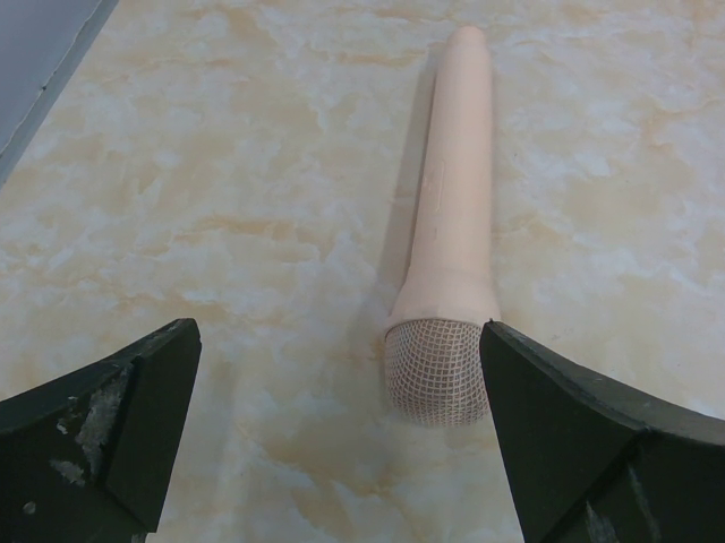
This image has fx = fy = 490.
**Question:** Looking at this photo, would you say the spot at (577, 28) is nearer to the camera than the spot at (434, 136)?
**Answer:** no

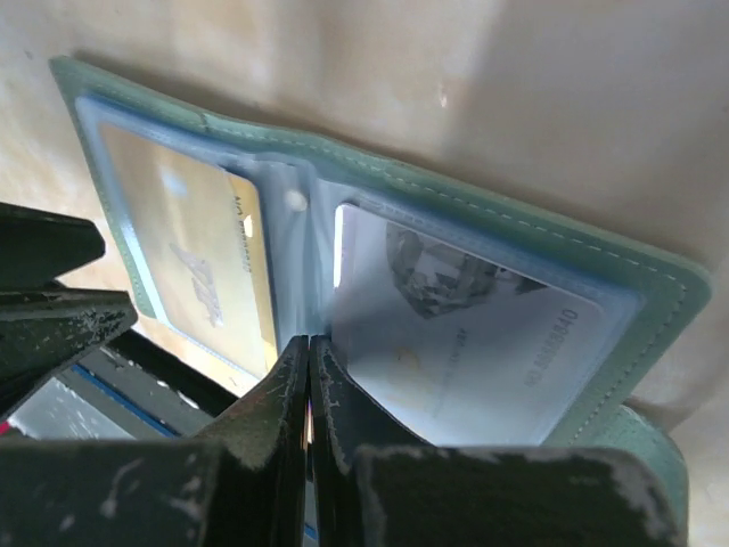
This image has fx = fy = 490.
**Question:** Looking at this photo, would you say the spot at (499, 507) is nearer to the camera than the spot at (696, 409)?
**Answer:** yes

